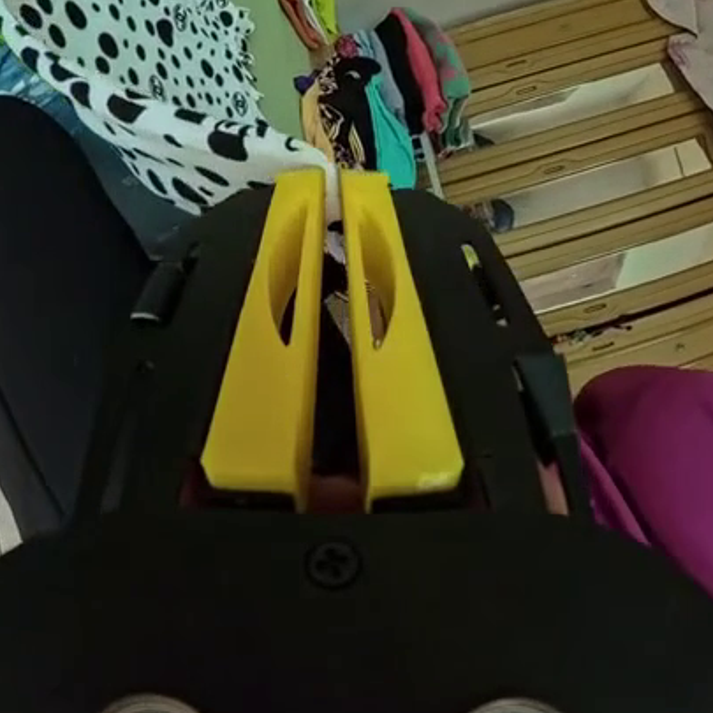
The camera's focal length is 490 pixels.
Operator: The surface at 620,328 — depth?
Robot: About 2140 millimetres
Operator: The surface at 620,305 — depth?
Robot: About 2133 millimetres
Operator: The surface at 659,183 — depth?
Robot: About 2058 millimetres
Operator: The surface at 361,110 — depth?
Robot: About 1301 millimetres
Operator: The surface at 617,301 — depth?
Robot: About 2135 millimetres
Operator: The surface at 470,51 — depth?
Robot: About 2172 millimetres
